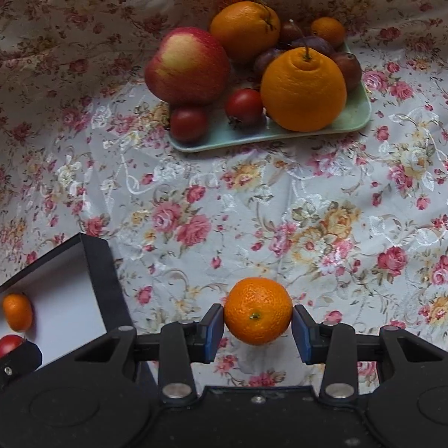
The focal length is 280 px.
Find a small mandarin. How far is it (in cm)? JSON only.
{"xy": [258, 310], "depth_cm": 12.9}
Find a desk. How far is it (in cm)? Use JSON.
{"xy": [420, 230], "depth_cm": 19.6}
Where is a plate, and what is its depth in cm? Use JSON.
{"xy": [358, 118], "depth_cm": 21.3}
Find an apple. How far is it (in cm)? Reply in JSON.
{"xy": [187, 66], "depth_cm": 17.6}
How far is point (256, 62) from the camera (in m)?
0.21
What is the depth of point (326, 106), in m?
0.18
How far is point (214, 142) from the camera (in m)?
0.23
